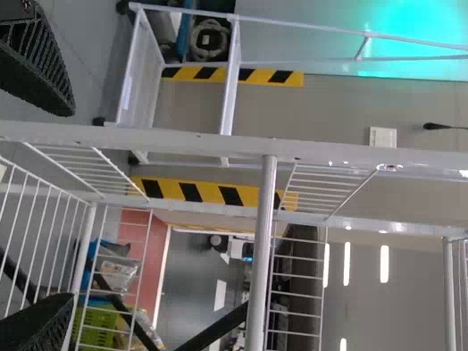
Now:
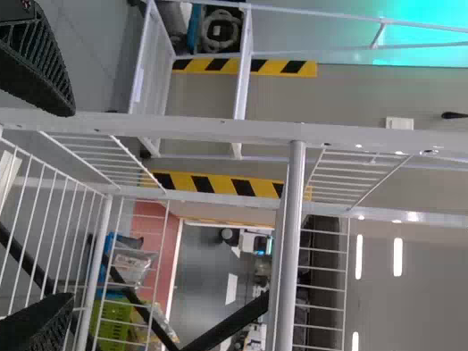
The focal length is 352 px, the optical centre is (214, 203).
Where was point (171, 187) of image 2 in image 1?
[158, 194]
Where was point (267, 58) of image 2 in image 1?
[255, 68]
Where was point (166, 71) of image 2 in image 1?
[155, 79]
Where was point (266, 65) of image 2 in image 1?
[254, 74]
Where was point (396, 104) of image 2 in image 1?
[379, 114]
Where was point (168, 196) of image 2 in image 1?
[151, 205]
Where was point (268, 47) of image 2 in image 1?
[256, 57]
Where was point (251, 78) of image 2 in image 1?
[239, 87]
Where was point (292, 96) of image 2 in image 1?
[279, 106]
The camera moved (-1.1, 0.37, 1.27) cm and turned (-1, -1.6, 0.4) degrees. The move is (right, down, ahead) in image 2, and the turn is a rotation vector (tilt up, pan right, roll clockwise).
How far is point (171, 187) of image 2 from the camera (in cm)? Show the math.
Same point in image 1: (158, 194)
Lens distortion: small
Without the rotation = (158, 194) rotated by (1, 1.6, -0.4) degrees = (168, 188)
Shift in x = 168 - 171 = -3 px, too small to triangulate
Depth by eye ≈ 165.0 cm
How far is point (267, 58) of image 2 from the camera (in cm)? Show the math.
Same point in image 1: (255, 68)
Lens distortion: small
Without the rotation = (255, 68) rotated by (1, 1.6, -0.4) degrees = (264, 60)
Shift in x = 264 - 267 = -3 px, too small to triangulate
Depth by eye ≈ 174.3 cm
